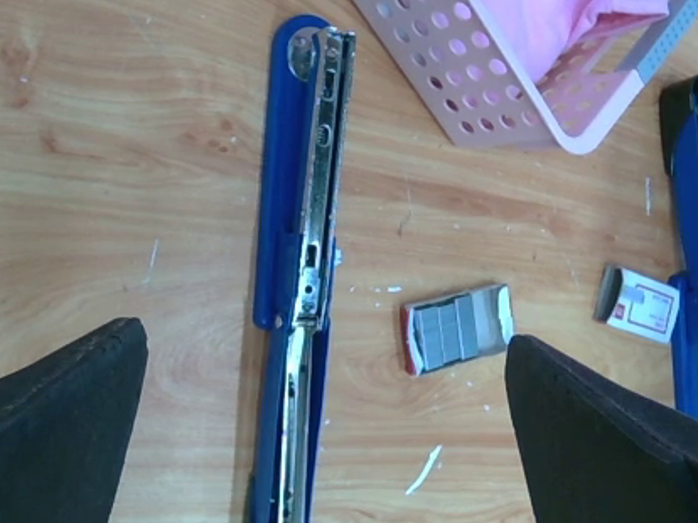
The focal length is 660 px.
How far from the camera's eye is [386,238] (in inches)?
14.03

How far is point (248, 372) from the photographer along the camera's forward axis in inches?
12.59

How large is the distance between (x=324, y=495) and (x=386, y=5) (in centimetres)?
24.9

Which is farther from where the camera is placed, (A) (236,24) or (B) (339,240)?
(B) (339,240)

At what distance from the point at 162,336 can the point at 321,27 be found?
0.553ft

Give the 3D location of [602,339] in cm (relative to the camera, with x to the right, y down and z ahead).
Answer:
(17.1, 5.3, 45.0)

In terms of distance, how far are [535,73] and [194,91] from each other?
0.594 ft

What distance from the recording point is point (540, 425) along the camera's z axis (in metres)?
0.126

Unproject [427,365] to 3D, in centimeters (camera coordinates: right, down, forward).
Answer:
(4.3, 5.7, 36.4)

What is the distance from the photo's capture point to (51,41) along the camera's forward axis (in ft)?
0.876

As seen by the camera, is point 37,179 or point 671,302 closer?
point 37,179

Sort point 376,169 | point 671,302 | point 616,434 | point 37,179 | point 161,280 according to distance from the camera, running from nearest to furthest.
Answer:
point 616,434 → point 37,179 → point 161,280 → point 376,169 → point 671,302

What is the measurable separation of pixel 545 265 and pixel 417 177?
0.112 meters

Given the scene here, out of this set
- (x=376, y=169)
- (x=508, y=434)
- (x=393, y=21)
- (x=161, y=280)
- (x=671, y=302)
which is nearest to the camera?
(x=161, y=280)

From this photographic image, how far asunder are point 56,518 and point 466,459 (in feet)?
1.058

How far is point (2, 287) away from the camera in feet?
0.861

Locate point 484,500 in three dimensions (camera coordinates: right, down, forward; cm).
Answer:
(8.2, 14.5, 40.2)

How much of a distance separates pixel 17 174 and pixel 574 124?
0.823 ft

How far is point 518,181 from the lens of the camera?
0.403 metres

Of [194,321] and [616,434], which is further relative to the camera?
[194,321]

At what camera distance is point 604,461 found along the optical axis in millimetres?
97

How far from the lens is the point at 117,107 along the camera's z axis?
0.282 m

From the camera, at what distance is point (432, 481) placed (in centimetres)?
38.1
